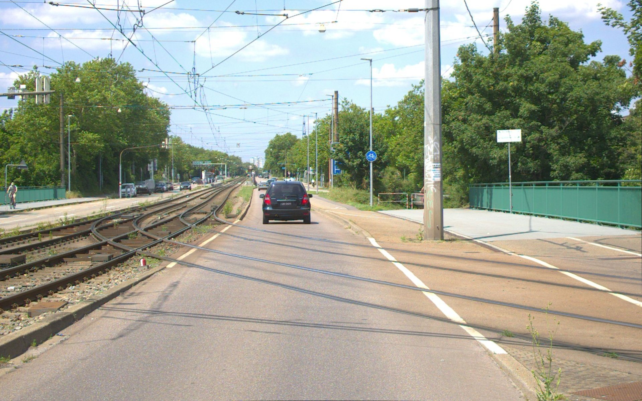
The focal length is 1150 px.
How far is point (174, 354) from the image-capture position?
10.1 meters

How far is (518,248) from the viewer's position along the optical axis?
83.0 feet

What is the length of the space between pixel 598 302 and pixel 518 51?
139 feet

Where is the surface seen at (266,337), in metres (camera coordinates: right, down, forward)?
(-0.52, 1.38, 11.28)

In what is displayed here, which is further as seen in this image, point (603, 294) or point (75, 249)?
point (75, 249)

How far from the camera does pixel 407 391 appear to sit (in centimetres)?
832

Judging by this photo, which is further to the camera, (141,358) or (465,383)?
(141,358)

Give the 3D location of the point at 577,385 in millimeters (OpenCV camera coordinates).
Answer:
(1879, 1359, 8309)

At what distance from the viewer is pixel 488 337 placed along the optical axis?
1139 cm

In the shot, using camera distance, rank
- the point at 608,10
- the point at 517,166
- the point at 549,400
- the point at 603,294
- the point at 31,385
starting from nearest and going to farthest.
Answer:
the point at 549,400 → the point at 31,385 → the point at 603,294 → the point at 608,10 → the point at 517,166

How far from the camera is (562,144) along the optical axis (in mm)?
53326

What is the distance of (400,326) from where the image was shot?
39.6ft

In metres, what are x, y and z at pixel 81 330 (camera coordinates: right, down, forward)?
(-2.41, 1.36, 11.65)

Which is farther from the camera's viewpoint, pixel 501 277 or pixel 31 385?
pixel 501 277

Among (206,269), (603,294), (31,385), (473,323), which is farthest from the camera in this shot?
(206,269)

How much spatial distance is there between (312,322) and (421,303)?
96.6 inches

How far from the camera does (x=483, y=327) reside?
12.2 m

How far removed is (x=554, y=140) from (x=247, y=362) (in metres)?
45.4

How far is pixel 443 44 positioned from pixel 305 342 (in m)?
18.5

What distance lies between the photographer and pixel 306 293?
1568cm

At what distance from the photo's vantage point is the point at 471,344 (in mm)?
10852

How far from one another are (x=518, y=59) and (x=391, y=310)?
42985mm

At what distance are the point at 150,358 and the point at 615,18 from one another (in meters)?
19.5
